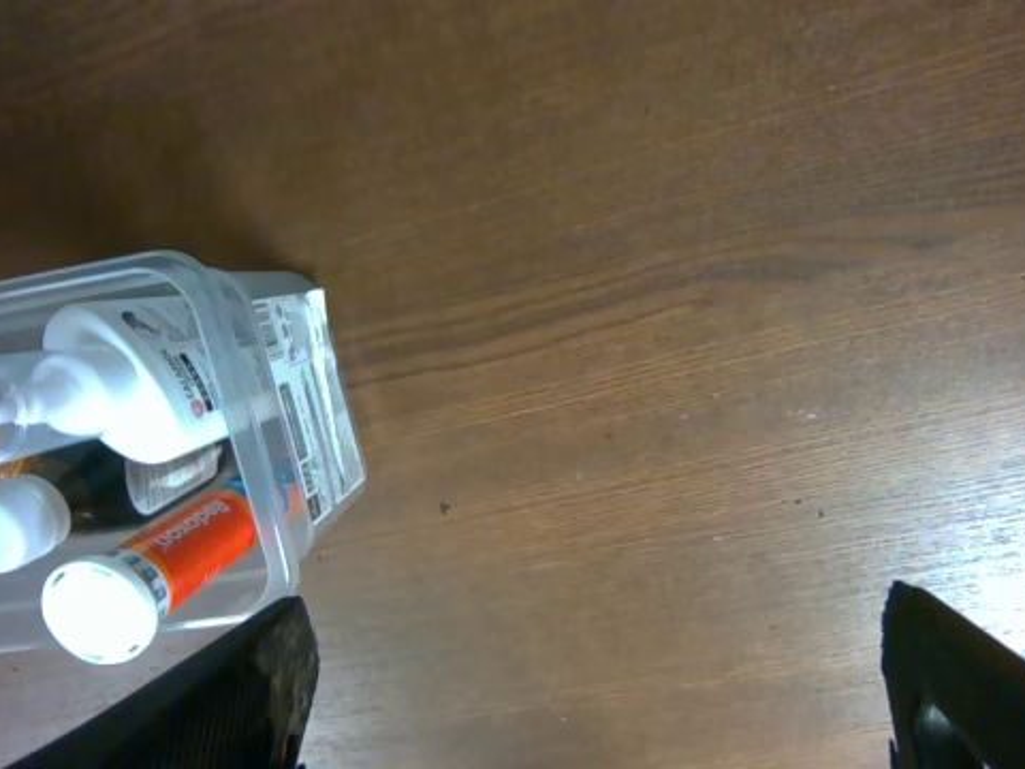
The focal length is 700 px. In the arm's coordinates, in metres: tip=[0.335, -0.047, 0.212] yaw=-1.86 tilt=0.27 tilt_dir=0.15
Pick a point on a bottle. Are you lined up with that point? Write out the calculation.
Bottle: at (114, 385)
Going straight down, the gripper lands at: (629, 369)
Error right in the image ~ -0.163 m
Error up in the image ~ 0.008 m (measured parallel to the ground, though from here the point appears below the landing spot)
Image right, in the arm's axes = (cos(yaw), sin(yaw)) = (cos(-1.86), sin(-1.86)) = (-0.285, -0.958)
Image up, in the arm's axes = (-sin(yaw), cos(yaw)) = (0.958, -0.285)
Move = error right * image right + error up * image up = -0.163 * (-0.285, -0.958) + 0.008 * (0.958, -0.285) = (0.054, 0.154) m
Goal = tip + move = (0.335, -0.047) + (0.054, 0.154) = (0.389, 0.107) m
Distance to move = sqrt(0.054**2 + 0.154**2) = 0.163 m
Lined up (within 0.02 m)? 0.163 >= 0.02, so no
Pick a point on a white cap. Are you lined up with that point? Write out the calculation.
White cap: at (9, 520)
Going straight down, the gripper lands at: (629, 369)
Error right in the image ~ -0.203 m
Error up in the image ~ -0.039 m
Image right, in the arm's axes = (cos(yaw), sin(yaw)) = (cos(-1.86), sin(-1.86)) = (-0.285, -0.958)
Image up, in the arm's axes = (-sin(yaw), cos(yaw)) = (0.958, -0.285)
Move = error right * image right + error up * image up = -0.203 * (-0.285, -0.958) + (-0.039) * (0.958, -0.285) = (0.020, 0.206) m
Goal = tip + move = (0.335, -0.047) + (0.020, 0.206) = (0.355, 0.159) m
Distance to move = sqrt(0.020**2 + 0.206**2) = 0.207 m
Lined up (within 0.02 m)? 0.207 >= 0.02, so no
